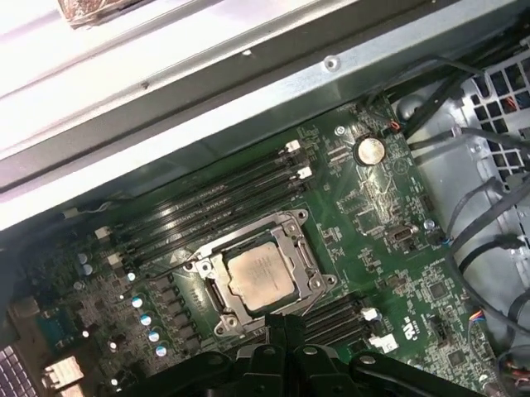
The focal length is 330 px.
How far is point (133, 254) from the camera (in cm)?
24.8
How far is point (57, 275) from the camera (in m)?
0.251
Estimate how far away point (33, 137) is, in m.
0.270
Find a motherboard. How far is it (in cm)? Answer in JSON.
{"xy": [311, 223], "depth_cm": 25.6}
